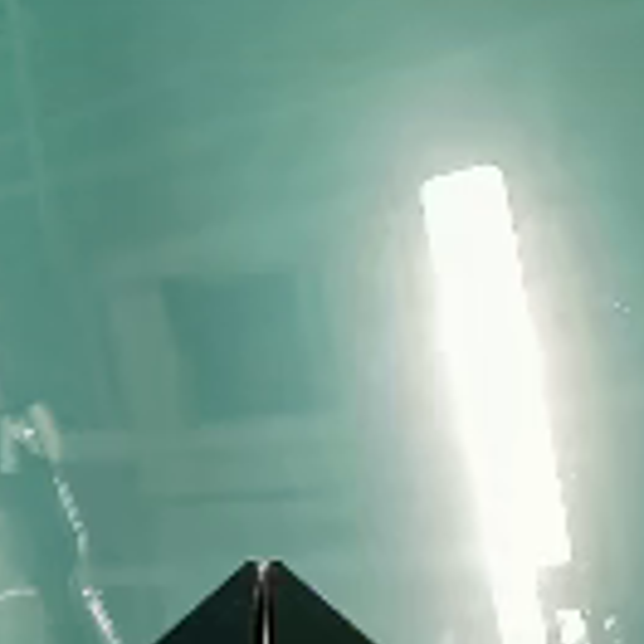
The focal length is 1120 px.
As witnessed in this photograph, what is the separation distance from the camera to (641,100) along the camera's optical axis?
0.291m

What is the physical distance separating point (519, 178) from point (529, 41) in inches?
1.35

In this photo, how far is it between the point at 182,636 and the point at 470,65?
196 mm

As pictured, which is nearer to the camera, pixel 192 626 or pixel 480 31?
pixel 192 626

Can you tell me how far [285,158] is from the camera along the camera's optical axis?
329 mm

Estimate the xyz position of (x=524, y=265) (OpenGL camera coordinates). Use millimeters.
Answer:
(53, 15, -306)

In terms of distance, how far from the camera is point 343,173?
323 mm

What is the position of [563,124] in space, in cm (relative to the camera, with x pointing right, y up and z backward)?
(6.1, 5.0, -29.9)

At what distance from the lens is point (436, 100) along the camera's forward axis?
1.021ft

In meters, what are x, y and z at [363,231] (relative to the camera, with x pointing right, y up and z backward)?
(0.011, 0.025, -0.322)

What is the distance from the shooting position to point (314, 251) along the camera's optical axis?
32.9 centimetres

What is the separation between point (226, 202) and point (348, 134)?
0.043m

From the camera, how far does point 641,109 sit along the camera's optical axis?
0.957ft

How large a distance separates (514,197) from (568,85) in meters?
0.030

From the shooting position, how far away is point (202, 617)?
0.543ft

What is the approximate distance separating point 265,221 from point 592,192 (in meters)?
0.092

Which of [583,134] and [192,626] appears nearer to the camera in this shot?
[192,626]

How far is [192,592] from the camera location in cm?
35.7

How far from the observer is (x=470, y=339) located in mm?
314

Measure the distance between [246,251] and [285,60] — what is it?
55mm
